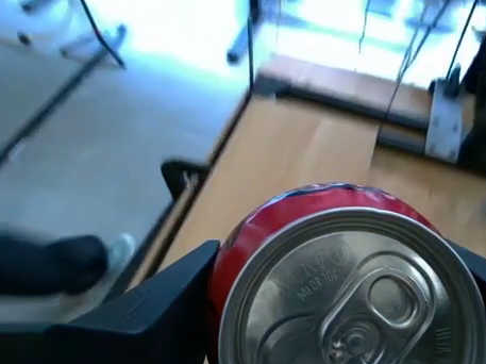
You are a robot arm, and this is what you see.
Q1. Give the horizontal offset in the image from the fingertips to the can at [346, 297]. I need it in m. Answer in JSON. Positive means right.
A1. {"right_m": 0.003}

Q2. Depth of the can at [346, 297] from the viewer? I need it in m. Answer in JSON.
A2. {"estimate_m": 0.071}

